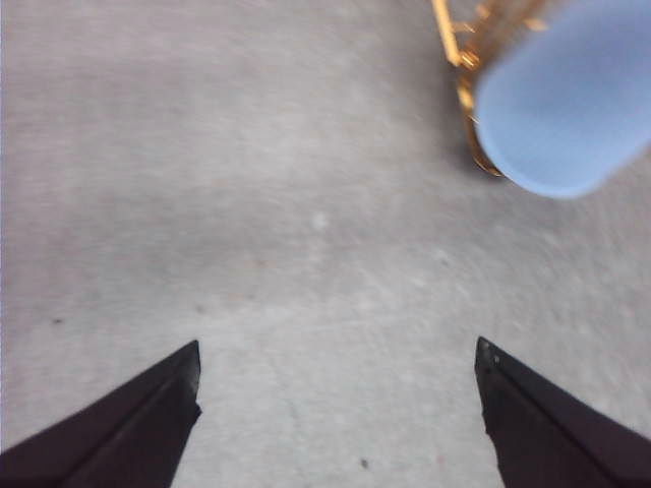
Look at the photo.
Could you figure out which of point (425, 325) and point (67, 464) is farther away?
Point (425, 325)
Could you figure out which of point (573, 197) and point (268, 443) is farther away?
Point (573, 197)
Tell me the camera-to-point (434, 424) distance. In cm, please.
About 26.9 centimeters
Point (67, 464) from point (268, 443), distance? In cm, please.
About 19.7 centimeters
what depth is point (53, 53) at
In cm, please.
About 27.3 centimeters
